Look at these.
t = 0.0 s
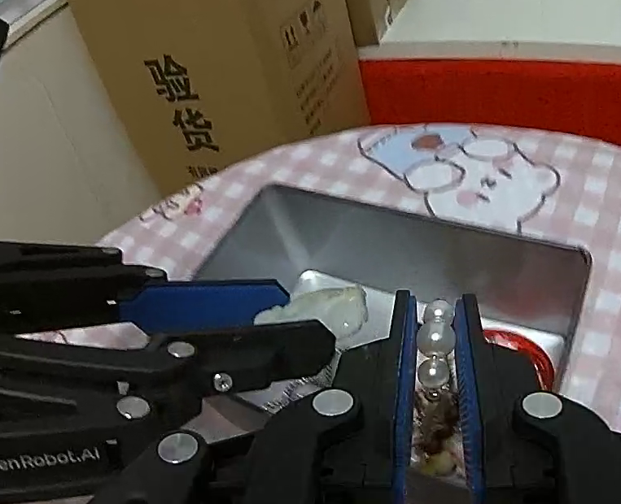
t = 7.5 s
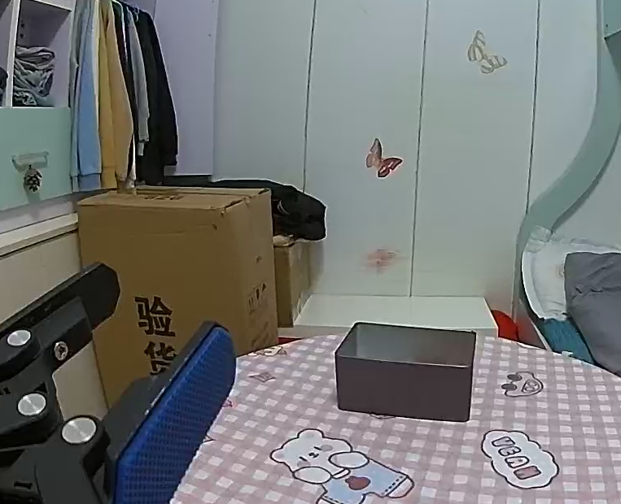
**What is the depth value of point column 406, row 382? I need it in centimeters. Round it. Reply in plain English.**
Looks like 50 cm.

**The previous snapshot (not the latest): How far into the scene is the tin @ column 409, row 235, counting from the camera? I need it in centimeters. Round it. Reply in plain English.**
Roughly 20 cm from the viewpoint.

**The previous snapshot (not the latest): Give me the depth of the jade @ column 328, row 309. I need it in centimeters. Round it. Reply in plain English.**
Maybe 16 cm.

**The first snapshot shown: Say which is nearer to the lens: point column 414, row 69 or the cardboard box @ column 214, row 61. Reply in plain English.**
the cardboard box @ column 214, row 61

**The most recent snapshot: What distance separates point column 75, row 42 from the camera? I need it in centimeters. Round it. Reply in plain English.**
124 cm or so.

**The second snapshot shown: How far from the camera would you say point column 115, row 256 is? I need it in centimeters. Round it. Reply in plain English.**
The depth is 118 cm.

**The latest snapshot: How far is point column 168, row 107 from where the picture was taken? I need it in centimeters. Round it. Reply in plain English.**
Roughly 163 cm.

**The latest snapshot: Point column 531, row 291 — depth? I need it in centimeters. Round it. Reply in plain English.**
Around 150 cm.

